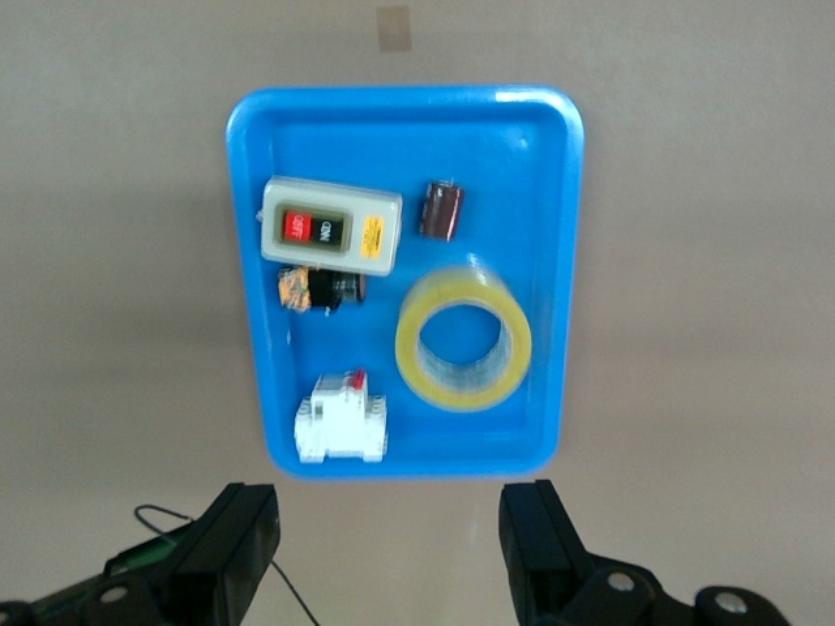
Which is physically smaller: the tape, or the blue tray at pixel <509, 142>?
The tape

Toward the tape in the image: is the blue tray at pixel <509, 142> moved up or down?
Down

